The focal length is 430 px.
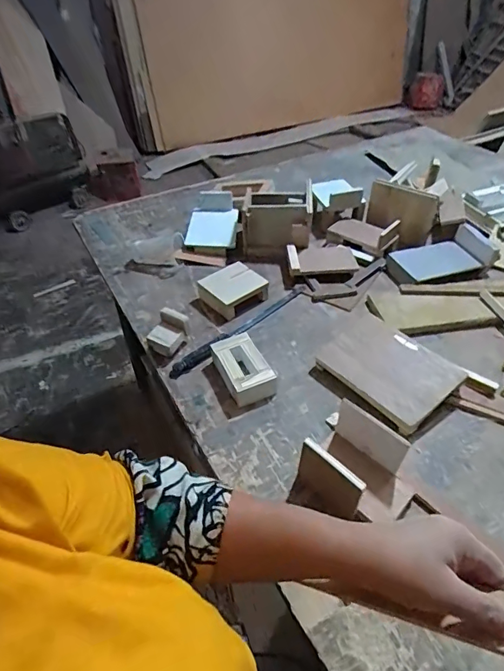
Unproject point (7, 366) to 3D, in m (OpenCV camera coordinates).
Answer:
(-1.093, 0.139, 1.914)

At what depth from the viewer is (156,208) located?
1.101m

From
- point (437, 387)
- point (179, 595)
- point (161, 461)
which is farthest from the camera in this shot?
point (437, 387)

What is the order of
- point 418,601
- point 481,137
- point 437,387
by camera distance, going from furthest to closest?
1. point 481,137
2. point 437,387
3. point 418,601

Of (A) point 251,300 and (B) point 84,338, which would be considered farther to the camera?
(B) point 84,338

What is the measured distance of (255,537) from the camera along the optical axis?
0.341m

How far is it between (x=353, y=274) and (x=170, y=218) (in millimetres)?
491

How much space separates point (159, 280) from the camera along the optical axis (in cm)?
88.5

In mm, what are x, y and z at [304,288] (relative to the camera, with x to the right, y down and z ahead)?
(101, -90, 824)

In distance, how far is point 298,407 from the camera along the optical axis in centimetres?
63.7

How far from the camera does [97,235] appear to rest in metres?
1.053

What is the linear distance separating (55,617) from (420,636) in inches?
15.49

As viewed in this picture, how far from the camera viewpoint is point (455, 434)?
0.591 meters

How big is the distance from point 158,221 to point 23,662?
38.14 inches

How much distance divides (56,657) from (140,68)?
9.520ft

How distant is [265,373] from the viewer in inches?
24.71

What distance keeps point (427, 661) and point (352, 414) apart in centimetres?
25.5

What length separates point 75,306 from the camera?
2189 millimetres

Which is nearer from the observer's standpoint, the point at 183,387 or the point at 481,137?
the point at 183,387

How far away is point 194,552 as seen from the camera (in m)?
0.341

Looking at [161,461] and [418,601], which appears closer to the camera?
[418,601]

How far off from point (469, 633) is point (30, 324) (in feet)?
7.348

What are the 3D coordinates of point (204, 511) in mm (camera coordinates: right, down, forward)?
(-39, 145, 351)
